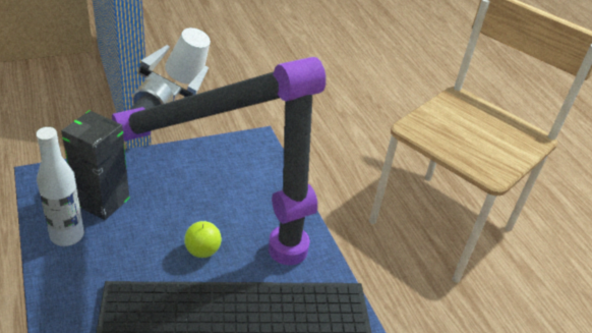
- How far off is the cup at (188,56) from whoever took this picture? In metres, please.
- The depth is 1.36 meters.
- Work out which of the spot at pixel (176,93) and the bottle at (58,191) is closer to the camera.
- It's the bottle at (58,191).
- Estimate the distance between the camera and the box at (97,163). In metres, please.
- Approximately 1.06 meters.
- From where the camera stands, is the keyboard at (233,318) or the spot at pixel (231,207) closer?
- It's the keyboard at (233,318).
